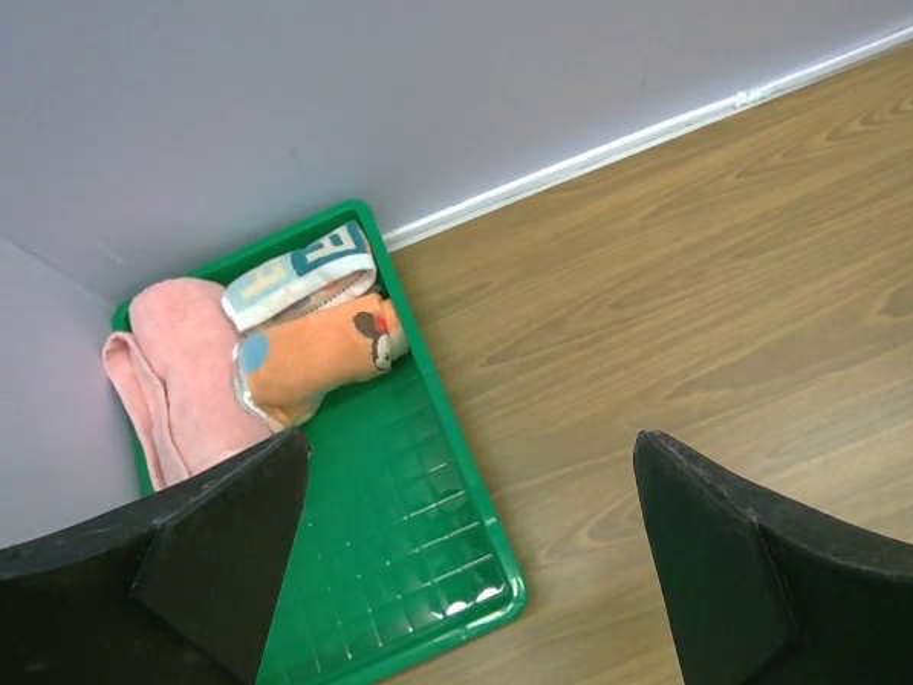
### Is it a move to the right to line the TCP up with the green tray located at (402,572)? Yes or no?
No

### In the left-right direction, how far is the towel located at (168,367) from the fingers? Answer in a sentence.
The side-to-side move that centers the gripper on the towel located at (168,367) is 0.251 m to the left.

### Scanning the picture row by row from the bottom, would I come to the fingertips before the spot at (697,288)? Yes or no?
Yes.

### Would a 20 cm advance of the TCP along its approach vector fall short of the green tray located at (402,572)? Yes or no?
No

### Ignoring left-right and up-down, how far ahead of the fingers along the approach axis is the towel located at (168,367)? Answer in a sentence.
Measured along the approach axis, the fingertips are short of the towel located at (168,367) by 0.222 m.

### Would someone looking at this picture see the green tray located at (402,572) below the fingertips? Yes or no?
Yes.

